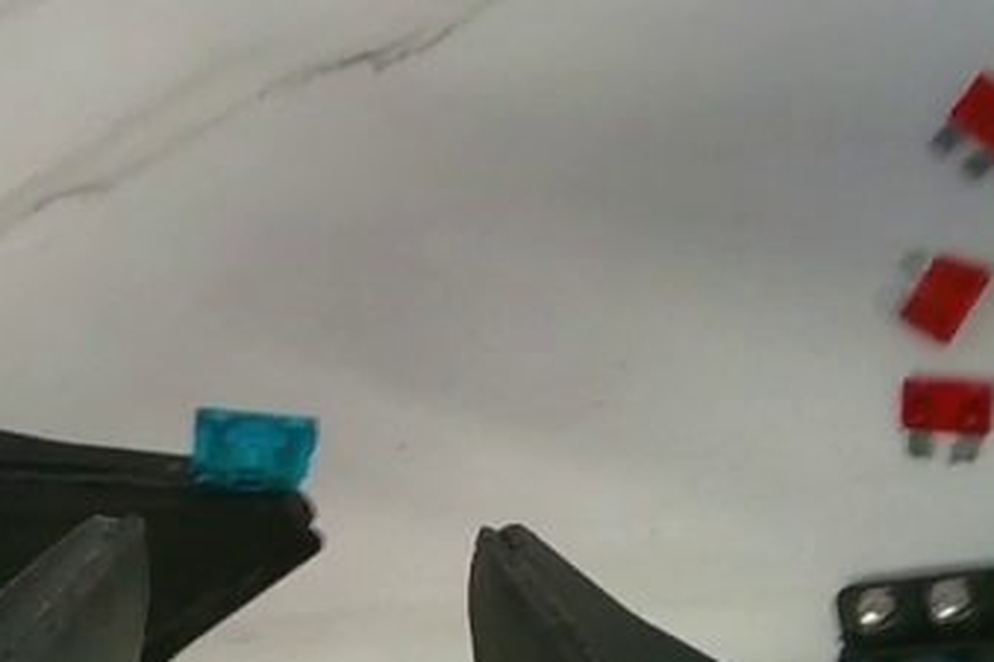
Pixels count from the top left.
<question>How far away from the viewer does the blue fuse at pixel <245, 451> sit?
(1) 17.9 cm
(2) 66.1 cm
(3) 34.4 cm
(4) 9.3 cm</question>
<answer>1</answer>
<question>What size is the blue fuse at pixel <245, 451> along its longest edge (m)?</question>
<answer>0.018 m.</answer>
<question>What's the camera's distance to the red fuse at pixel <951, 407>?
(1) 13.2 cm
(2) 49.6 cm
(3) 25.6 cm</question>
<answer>3</answer>
